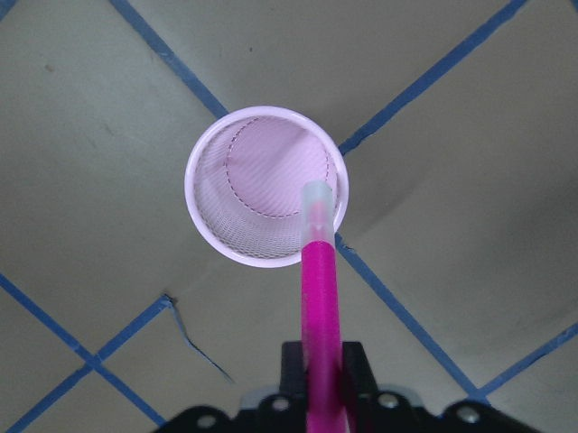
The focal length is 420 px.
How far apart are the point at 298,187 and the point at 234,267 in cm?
8.7

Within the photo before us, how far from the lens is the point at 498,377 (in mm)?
368

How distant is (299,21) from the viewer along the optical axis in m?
0.297

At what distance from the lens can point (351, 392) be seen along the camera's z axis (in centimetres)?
13.0

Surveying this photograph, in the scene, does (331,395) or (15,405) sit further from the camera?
(15,405)

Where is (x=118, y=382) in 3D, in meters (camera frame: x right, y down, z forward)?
(-0.157, 0.152, 0.383)

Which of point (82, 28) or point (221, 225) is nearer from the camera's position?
point (221, 225)

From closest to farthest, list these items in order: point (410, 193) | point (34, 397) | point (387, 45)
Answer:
point (387, 45) → point (410, 193) → point (34, 397)

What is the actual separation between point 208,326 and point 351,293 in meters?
0.127

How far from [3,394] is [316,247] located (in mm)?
380

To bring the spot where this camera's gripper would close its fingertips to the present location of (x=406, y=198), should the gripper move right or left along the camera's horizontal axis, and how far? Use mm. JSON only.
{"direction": "right", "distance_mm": 79}

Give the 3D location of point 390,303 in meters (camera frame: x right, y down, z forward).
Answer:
(0.084, 0.073, 0.352)

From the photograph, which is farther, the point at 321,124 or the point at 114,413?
the point at 114,413

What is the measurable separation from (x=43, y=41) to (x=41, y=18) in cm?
1.5

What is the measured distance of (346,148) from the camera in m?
0.319

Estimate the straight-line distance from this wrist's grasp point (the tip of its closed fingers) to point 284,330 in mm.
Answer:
207

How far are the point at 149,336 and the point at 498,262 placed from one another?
301 mm

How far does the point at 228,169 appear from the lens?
1.054ft

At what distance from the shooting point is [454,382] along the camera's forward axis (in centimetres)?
37.0

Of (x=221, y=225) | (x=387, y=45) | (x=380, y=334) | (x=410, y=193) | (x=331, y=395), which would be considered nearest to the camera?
(x=331, y=395)

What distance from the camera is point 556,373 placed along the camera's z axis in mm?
365

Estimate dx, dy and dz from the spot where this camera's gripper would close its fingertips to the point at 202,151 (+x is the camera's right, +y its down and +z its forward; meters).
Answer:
(-0.059, -0.093, 0.067)

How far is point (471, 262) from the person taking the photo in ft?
1.116

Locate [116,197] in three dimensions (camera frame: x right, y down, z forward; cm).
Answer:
(-14.0, -1.6, 33.6)

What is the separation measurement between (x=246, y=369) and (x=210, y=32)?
0.913ft

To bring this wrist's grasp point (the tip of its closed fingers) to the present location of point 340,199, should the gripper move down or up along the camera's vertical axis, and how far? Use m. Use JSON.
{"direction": "up", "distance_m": 0.067}

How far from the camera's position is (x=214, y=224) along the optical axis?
0.250 metres
